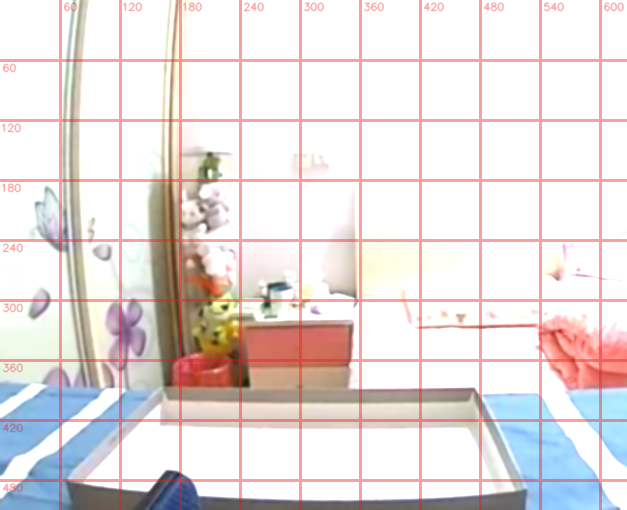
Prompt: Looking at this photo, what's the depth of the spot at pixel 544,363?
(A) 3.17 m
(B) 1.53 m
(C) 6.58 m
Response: B

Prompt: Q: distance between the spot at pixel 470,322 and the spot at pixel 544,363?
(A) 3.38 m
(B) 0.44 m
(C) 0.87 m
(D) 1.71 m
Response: B

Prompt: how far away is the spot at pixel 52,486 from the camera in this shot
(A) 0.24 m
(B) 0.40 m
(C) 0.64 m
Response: B

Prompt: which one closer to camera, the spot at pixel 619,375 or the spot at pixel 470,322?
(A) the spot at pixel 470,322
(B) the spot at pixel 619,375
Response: B

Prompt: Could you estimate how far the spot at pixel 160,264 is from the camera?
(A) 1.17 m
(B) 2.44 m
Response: B

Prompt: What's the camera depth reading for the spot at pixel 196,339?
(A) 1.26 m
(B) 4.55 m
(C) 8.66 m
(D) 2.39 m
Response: D

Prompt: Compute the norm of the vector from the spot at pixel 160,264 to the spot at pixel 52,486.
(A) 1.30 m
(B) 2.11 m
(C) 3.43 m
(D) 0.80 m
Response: B

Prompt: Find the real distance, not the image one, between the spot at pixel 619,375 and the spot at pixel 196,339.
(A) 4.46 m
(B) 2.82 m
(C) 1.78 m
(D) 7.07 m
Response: C

